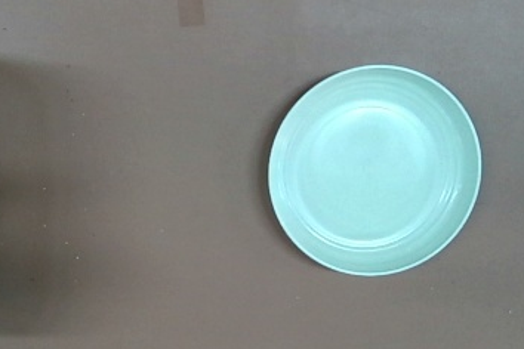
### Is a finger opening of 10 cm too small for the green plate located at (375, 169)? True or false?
True.

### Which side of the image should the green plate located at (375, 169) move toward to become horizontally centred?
Left.

